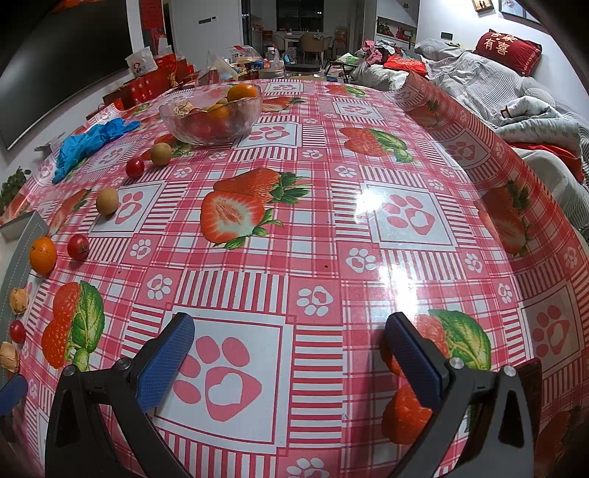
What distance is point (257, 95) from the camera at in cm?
approximately 22.2 centimeters
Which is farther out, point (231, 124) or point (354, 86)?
point (354, 86)
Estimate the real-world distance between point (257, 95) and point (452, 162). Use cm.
approximately 25.6 centimeters
